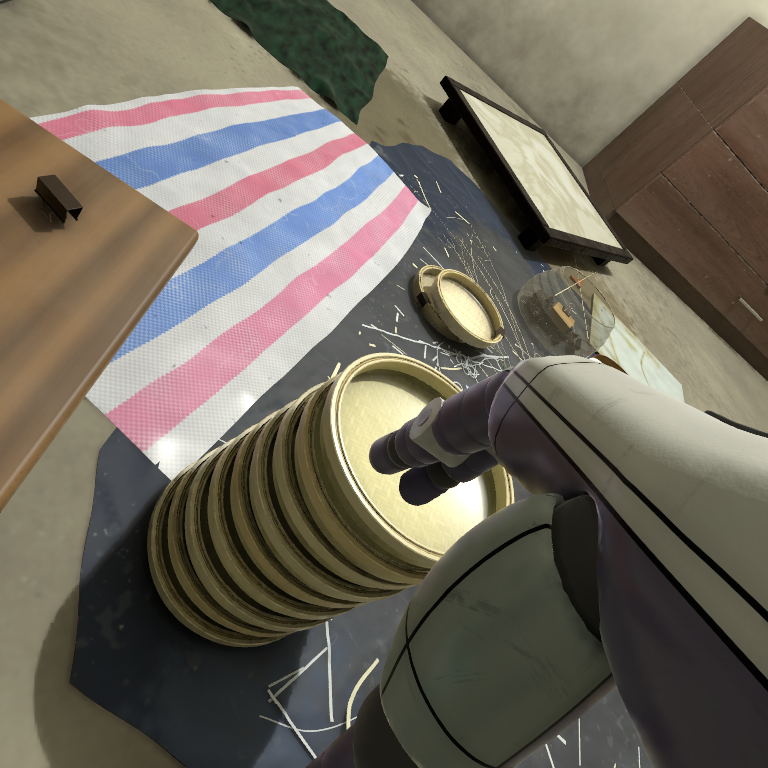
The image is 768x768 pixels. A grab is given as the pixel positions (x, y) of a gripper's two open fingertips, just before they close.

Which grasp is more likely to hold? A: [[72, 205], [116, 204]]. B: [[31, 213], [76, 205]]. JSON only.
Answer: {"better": "B", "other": "misses"}

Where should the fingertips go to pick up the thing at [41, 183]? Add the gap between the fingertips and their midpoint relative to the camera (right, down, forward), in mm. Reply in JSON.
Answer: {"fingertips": [[14, 186], [91, 230]], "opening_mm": 57, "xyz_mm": [-249, -132, 419]}

